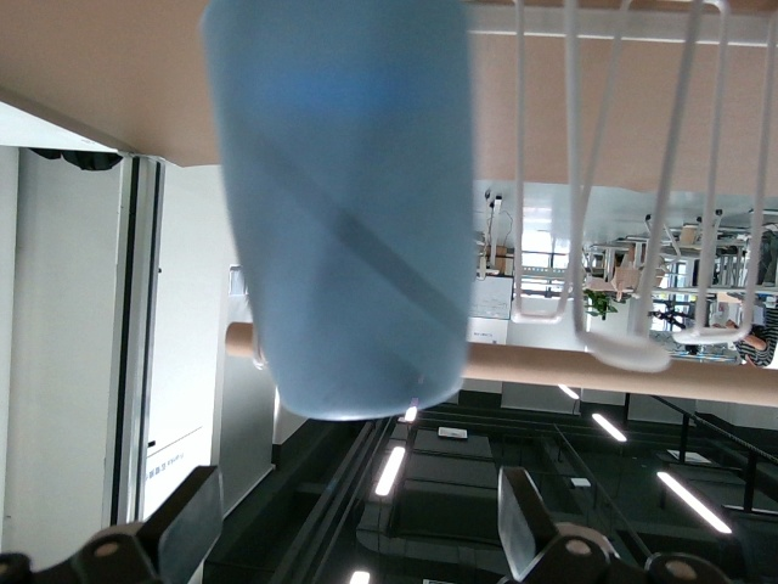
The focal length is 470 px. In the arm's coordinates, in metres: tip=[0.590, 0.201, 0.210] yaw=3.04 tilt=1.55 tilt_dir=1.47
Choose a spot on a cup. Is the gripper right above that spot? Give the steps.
Cup: at (347, 206)
Where the gripper would land: above the image
Offset right in the image ≈ -0.008 m
Offset up in the image ≈ 0.046 m (measured parallel to the ground, though from here the point appears below the landing spot)
Image right, in the arm's axes = (cos(yaw), sin(yaw)) = (cos(3.04), sin(3.04)) = (-0.995, 0.101)
Image up, in the arm's axes = (-sin(yaw), cos(yaw)) = (-0.101, -0.995)
Move = offset right × image right + offset up × image up = -0.008 × (-0.995, 0.101) + 0.046 × (-0.101, -0.995) = (0.003, -0.047) m
New position = tip + move = (0.590, 0.201) + (0.003, -0.047) = (0.593, 0.154) m
Distance to move = √(0.003² + (-0.047)²) = 0.047 m
Lined up (within 0.02 m)? 0.047 ≥ 0.02, so no
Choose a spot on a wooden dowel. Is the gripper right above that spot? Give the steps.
Wooden dowel: at (584, 361)
Where the gripper would land: above the image
Offset right in the image ≈ 0.076 m
Offset up in the image ≈ -0.009 m
Image right, in the arm's axes = (cos(yaw), sin(yaw)) = (cos(3.04), sin(3.04)) = (-0.995, 0.101)
Image up, in the arm's axes = (-sin(yaw), cos(yaw)) = (-0.101, -0.995)
Move = offset right × image right + offset up × image up = 0.076 × (-0.995, 0.101) + (-0.009) × (-0.101, -0.995) = (-0.075, 0.017) m
New position = tip + move = (0.590, 0.201) + (-0.075, 0.017) = (0.515, 0.218) m
Distance to move = √((-0.075)² + 0.017²) = 0.077 m
Lined up (within 0.02 m)? 0.077 ≥ 0.02, so no
